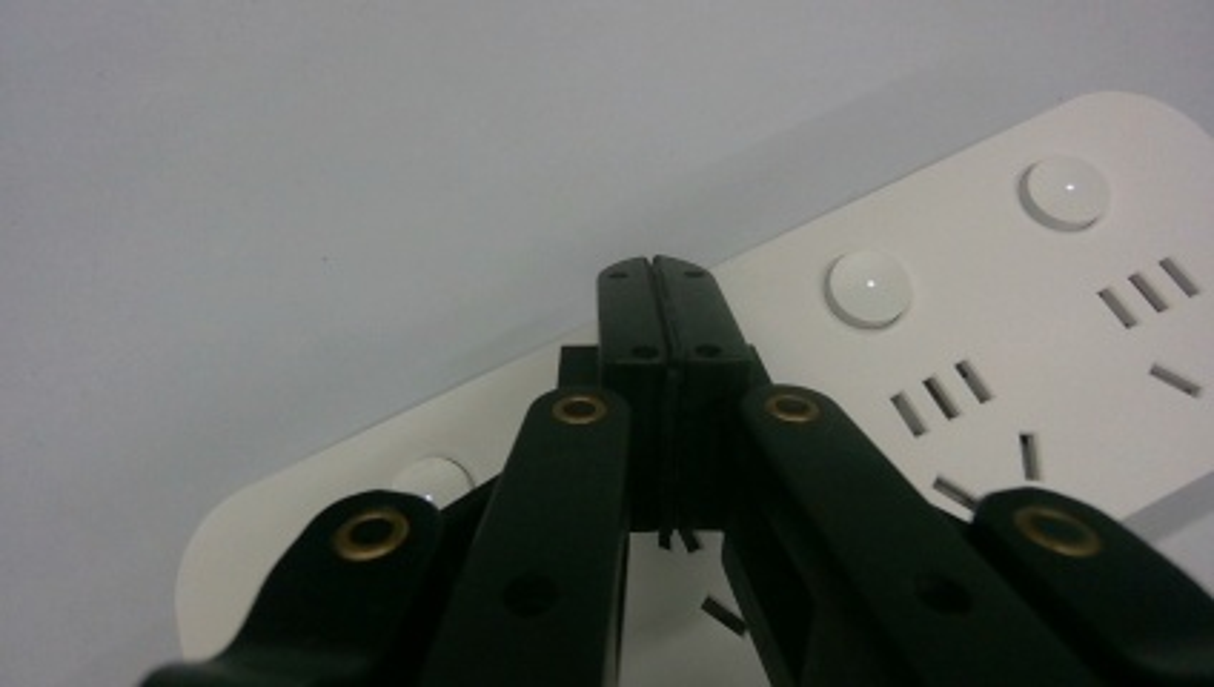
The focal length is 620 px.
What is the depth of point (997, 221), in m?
0.114
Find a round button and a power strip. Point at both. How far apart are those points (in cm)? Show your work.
Round button: at (1063, 187), depth ≈ 11.4 cm
Power strip: at (983, 304), depth ≈ 10.9 cm
Gap in the image plane ≈ 2.8 cm
Depth gap = 11.4 − 10.9 = 0.5 cm
Distance = √(gap in the image plane² + depth gap²) = √(2.8² + 0.5²) = 2.8 cm
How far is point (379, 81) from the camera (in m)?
0.177
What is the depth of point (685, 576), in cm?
8.8
